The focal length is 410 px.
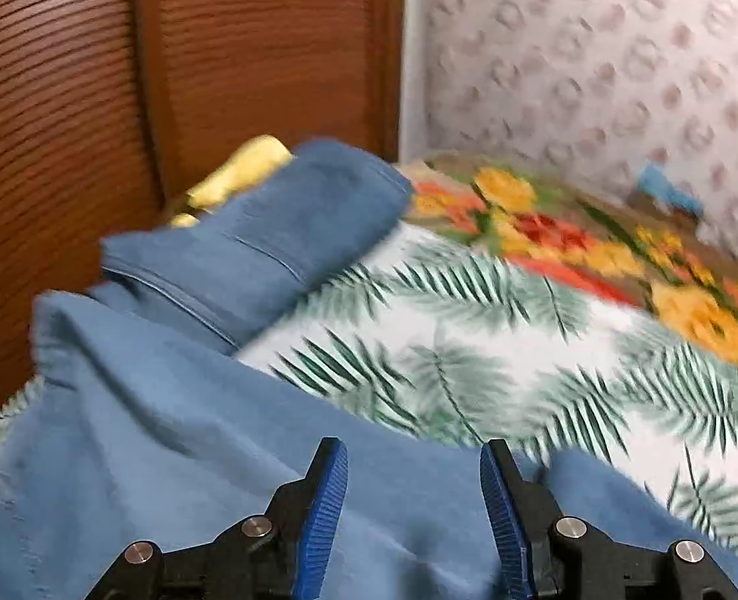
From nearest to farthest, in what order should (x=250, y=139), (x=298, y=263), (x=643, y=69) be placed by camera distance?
1. (x=298, y=263)
2. (x=250, y=139)
3. (x=643, y=69)

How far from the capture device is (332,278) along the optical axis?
0.399 meters

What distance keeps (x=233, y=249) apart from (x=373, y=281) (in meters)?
0.138

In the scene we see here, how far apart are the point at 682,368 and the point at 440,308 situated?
0.242 m

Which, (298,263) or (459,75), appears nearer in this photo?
(298,263)

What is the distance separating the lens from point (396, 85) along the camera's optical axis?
127.6 cm

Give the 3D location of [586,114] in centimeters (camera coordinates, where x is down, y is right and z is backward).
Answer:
(-88.6, 96.3, -160.5)

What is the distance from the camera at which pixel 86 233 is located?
0.643m

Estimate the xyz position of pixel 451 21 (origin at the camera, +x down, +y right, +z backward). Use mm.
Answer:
(-1411, 366, -1735)

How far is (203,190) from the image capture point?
680 millimetres

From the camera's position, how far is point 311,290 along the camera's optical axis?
14.97 inches

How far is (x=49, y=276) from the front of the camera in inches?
23.64

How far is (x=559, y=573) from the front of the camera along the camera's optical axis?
6.0 cm

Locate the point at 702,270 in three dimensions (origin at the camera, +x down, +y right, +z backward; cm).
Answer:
(-12.4, 97.6, -95.3)

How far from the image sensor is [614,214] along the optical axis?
46.05 inches

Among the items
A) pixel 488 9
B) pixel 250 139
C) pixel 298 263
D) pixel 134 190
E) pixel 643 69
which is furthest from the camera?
pixel 488 9

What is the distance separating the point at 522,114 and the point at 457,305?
5.940 ft

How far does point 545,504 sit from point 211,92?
0.904m

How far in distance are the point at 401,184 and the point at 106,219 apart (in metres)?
0.564

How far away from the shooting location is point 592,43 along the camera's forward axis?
4.628ft

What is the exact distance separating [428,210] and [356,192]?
26.29 inches

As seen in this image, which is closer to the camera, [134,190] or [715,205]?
[134,190]

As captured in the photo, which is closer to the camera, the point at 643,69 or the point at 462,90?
the point at 643,69
